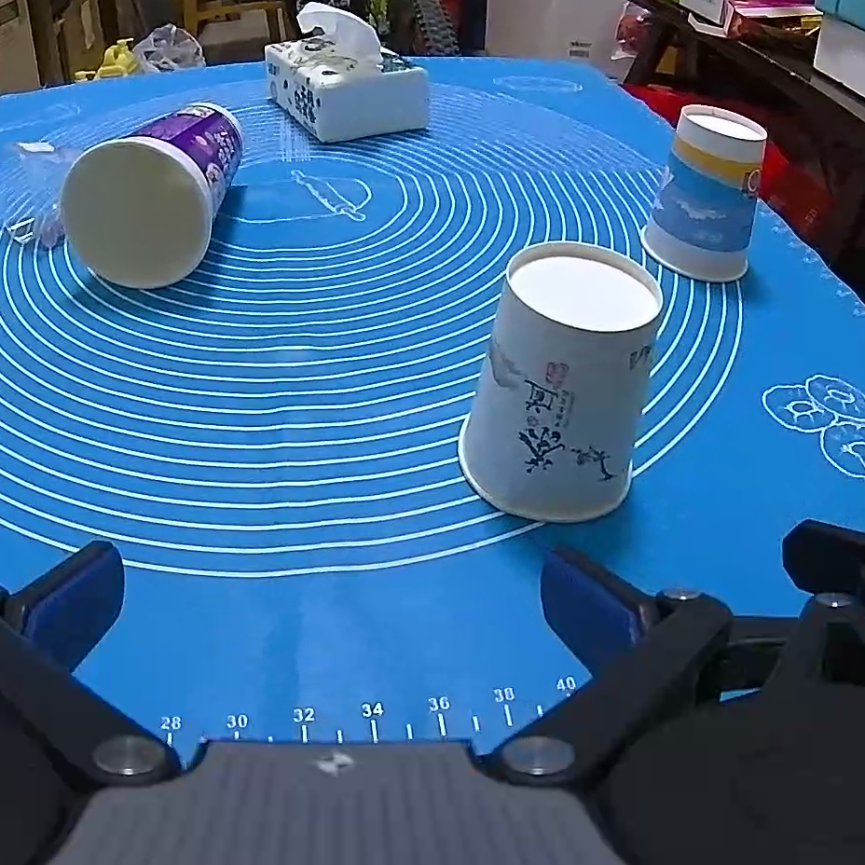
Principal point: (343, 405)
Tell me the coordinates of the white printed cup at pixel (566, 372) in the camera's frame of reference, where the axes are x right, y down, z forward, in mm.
[68, -5, 200]

